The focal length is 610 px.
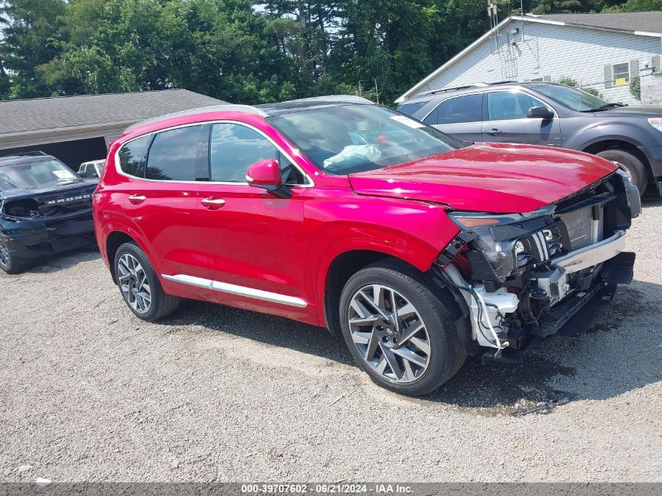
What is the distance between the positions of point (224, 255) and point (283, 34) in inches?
1740

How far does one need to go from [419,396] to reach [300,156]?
5.82 feet

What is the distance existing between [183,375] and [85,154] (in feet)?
78.8

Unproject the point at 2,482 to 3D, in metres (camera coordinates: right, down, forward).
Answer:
(-1.90, 1.35, 3.55)

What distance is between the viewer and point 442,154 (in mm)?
4574

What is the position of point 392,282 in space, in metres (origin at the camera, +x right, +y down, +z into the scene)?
(0.36, 0.20, 3.65)

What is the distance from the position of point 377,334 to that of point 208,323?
2.44 m

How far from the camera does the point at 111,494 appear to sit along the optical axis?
3293 millimetres

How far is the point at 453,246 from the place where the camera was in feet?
11.0

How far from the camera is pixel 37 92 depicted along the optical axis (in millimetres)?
48469

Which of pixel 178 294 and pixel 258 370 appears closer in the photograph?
pixel 258 370

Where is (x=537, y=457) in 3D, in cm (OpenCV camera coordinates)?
(104, 105, 308)

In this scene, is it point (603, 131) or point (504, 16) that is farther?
point (504, 16)

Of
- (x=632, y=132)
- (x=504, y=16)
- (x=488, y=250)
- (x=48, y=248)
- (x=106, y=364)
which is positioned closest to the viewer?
(x=488, y=250)

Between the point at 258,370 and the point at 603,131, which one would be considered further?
the point at 603,131

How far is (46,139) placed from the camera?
20.8 m

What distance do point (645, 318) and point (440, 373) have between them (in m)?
1.89

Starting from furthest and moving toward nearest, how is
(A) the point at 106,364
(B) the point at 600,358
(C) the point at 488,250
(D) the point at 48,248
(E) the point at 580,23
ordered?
(E) the point at 580,23
(D) the point at 48,248
(A) the point at 106,364
(B) the point at 600,358
(C) the point at 488,250

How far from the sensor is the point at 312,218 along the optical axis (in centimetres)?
402

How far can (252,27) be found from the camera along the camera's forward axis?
45.0 metres

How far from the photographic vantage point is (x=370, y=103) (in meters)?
5.39

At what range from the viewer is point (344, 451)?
3.38 m

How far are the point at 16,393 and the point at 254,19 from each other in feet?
145
